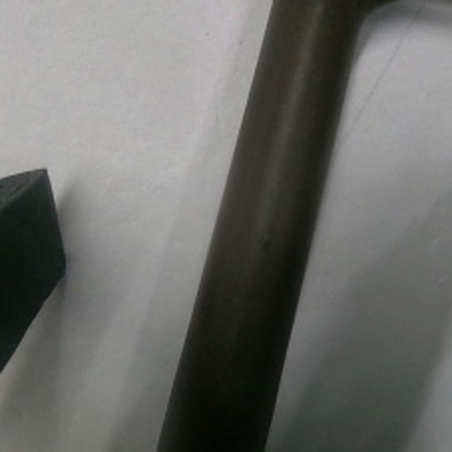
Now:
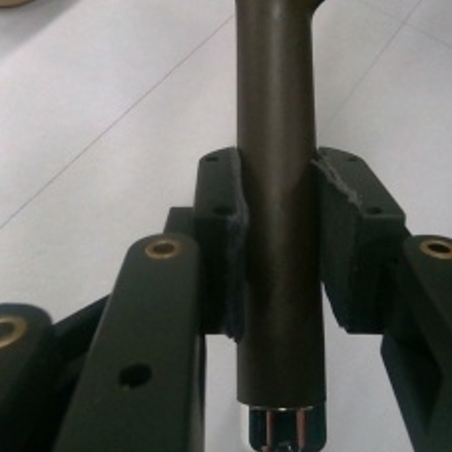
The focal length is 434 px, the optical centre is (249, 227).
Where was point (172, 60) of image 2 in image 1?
out of view
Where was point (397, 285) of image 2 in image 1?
on the gripper
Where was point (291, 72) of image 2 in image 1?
moved
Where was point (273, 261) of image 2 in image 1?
moved
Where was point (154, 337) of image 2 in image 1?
on the gripper
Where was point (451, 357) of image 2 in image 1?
on the gripper
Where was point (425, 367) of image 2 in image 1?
on the gripper
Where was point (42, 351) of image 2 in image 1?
on the gripper
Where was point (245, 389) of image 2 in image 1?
on the gripper
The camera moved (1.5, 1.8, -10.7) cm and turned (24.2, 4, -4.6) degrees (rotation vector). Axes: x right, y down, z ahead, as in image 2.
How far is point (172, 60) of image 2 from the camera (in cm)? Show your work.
In image 1: out of view, so can't triangulate
Depth by eye ≈ 25.3 cm
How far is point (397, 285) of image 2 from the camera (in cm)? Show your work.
In image 1: it moves with the camera, so can't triangulate
Depth by eye ≈ 7.9 cm
